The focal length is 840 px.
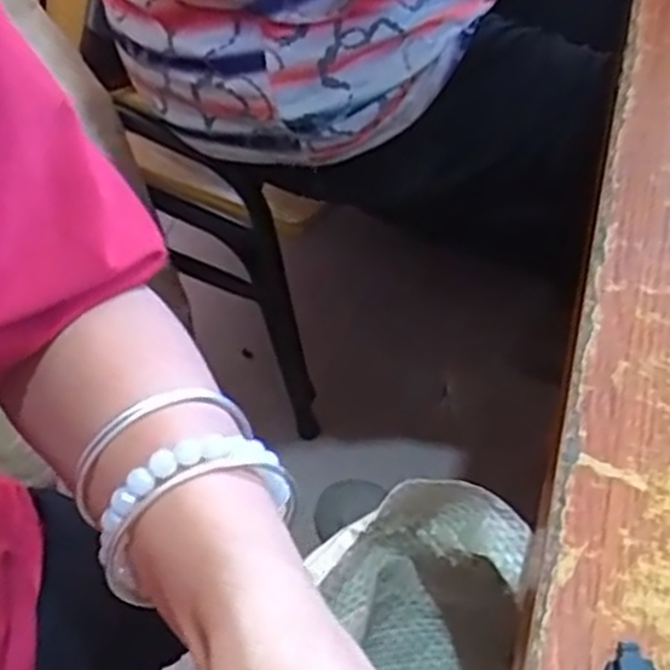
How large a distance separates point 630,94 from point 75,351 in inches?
12.94

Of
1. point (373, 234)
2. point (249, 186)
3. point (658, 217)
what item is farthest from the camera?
point (373, 234)

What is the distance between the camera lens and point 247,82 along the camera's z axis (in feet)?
1.938

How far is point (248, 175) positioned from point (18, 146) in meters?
0.457

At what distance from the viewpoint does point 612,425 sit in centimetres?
32.5

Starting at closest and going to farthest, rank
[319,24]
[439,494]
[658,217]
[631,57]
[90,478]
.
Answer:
[90,478] < [439,494] < [658,217] < [631,57] < [319,24]

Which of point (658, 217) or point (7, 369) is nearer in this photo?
point (7, 369)

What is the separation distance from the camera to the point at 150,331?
28.2 centimetres

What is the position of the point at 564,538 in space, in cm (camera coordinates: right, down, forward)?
(8.2, 7.3, 29.4)

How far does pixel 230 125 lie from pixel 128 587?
440 millimetres

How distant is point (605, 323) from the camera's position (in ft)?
1.165

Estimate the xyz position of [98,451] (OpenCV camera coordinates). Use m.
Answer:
(-0.072, 0.036, 0.259)

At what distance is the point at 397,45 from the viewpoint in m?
0.574

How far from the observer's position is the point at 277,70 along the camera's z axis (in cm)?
58.2

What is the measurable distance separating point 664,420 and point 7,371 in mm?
247

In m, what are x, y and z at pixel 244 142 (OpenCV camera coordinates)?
(-0.067, -0.145, 0.643)

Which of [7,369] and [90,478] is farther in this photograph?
[7,369]

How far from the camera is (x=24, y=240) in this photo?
9.86 inches

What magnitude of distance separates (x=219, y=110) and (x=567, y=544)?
43.7cm

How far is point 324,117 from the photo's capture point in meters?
0.589

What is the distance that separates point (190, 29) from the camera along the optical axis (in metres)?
0.589

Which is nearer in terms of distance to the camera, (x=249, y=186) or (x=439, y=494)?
(x=439, y=494)

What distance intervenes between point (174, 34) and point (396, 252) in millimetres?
626
